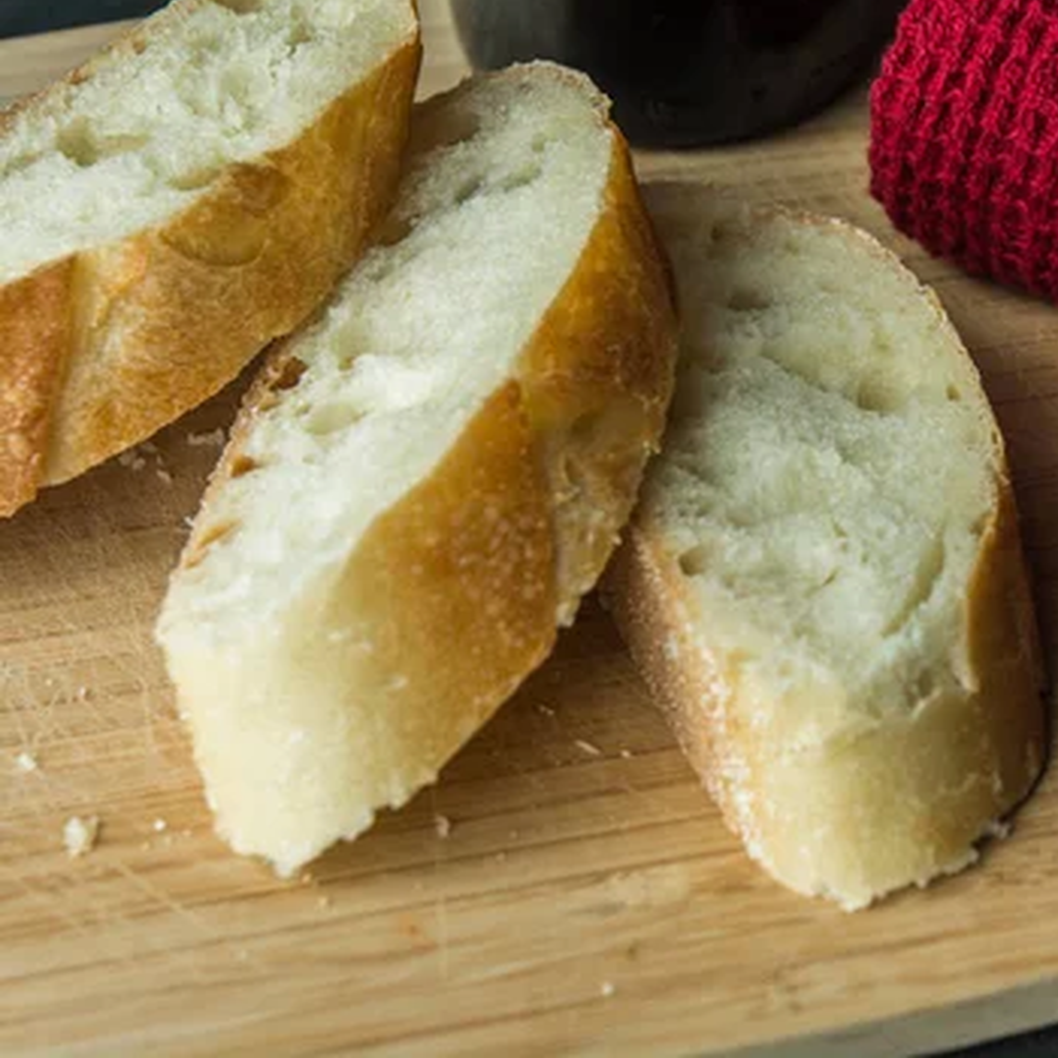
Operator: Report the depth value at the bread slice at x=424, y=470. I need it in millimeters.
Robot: Estimated at 345 mm.
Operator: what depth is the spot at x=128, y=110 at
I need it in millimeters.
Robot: Its depth is about 405 mm.
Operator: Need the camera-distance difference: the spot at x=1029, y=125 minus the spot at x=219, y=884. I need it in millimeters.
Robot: 73 mm farther.
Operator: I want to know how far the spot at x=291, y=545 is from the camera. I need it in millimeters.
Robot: It's roughly 351 mm from the lens.
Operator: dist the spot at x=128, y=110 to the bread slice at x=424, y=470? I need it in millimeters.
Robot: Approximately 89 mm.
